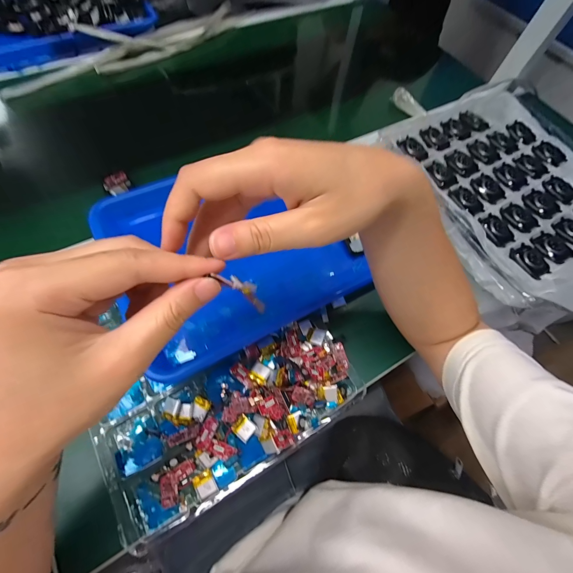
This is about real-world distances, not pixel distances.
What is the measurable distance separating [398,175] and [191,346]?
25.9 cm

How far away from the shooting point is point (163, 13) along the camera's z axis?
0.611m

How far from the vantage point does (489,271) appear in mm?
358

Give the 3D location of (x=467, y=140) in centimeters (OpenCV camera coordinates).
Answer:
(27.1, -21.8, 43.0)

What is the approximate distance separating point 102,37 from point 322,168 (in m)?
0.654

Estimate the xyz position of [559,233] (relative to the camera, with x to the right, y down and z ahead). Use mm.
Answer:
(349, -68, 367)

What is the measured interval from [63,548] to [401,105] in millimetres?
742

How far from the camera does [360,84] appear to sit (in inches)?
35.17

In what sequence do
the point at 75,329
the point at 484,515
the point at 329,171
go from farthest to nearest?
the point at 484,515 → the point at 329,171 → the point at 75,329

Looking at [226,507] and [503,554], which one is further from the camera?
[226,507]

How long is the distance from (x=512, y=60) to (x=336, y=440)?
70.7cm

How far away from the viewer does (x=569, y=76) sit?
718mm

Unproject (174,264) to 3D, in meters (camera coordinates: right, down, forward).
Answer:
(-0.051, -0.010, 0.130)

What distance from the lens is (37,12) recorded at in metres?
0.520

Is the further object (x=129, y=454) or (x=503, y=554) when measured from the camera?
(x=129, y=454)

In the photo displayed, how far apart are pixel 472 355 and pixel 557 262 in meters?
0.213

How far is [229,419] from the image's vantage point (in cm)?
29.0

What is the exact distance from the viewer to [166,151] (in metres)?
1.005

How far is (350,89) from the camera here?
2.912ft

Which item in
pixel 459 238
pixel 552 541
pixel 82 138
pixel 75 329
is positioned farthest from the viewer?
pixel 82 138

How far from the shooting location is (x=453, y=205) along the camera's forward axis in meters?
0.375

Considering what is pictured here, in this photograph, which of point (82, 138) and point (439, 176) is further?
point (82, 138)

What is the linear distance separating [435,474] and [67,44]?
35.96 inches
